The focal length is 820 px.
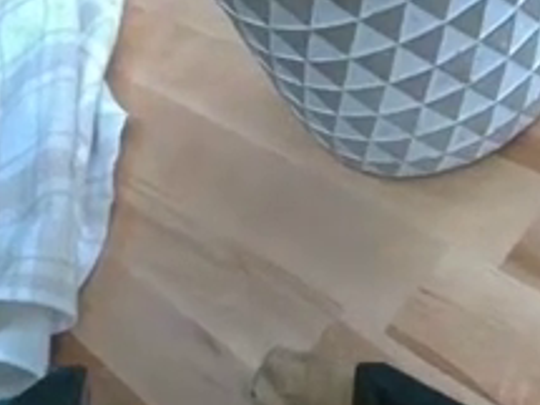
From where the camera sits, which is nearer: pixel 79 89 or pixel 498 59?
pixel 498 59

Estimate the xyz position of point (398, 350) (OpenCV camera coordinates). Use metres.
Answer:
(0.050, 0.060, 0.336)

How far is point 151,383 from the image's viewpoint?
0.373 meters

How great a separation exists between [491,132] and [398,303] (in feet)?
0.256

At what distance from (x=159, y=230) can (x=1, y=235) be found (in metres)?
0.088

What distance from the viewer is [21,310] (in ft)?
1.273

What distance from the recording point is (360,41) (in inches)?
11.60

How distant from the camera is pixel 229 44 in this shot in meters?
0.464

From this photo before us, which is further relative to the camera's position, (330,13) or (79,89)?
(79,89)

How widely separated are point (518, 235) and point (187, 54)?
0.726 ft

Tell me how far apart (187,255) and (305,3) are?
0.527 feet

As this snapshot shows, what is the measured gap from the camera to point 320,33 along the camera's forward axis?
293mm

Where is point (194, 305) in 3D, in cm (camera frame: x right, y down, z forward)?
(-3.7, 4.9, 38.7)

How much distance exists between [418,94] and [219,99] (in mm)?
153

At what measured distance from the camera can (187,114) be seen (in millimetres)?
451

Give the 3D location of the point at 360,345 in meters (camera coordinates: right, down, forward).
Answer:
(0.036, 0.060, 0.343)

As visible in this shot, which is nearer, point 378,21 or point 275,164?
point 378,21

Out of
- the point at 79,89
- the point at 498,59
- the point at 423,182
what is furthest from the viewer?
the point at 79,89

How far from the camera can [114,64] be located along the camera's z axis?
0.497 metres

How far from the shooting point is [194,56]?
47.2cm

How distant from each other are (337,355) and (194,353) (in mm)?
69

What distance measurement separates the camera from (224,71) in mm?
456

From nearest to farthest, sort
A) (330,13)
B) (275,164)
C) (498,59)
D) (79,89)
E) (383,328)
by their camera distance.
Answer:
(330,13) → (498,59) → (383,328) → (275,164) → (79,89)
